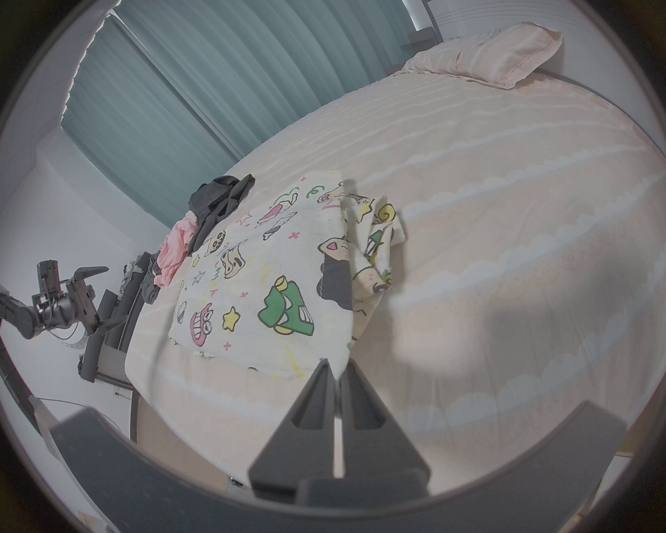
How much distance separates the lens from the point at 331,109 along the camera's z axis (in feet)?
2.123

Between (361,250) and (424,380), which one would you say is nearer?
(424,380)

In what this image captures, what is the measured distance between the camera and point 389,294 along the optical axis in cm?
12.1

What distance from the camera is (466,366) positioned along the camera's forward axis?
2.99 inches

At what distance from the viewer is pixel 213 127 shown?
3.555 feet

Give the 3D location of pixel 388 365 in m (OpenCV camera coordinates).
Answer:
(0.033, 0.059, 0.097)

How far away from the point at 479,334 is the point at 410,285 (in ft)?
0.176

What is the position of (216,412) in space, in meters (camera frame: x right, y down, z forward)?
(-0.119, 0.149, 0.132)

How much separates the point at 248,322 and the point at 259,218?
0.391 ft

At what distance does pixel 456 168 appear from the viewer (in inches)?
5.83

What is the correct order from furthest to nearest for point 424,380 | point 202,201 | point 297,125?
point 297,125, point 202,201, point 424,380

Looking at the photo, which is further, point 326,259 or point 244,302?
point 244,302

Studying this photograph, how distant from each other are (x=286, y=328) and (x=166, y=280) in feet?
2.008

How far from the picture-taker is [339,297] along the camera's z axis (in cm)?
8.9

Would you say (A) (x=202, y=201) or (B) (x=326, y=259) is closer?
(B) (x=326, y=259)

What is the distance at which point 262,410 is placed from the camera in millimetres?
115

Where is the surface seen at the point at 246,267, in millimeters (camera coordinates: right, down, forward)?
(-71, 0, 139)

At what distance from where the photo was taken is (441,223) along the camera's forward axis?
12.9 cm

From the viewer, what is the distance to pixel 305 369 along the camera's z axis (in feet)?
0.324

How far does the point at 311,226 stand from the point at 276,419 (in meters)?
0.147

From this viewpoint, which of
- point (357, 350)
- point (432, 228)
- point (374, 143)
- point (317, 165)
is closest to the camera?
point (357, 350)

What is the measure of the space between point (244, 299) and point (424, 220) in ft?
0.518

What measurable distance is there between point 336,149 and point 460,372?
1.205 ft
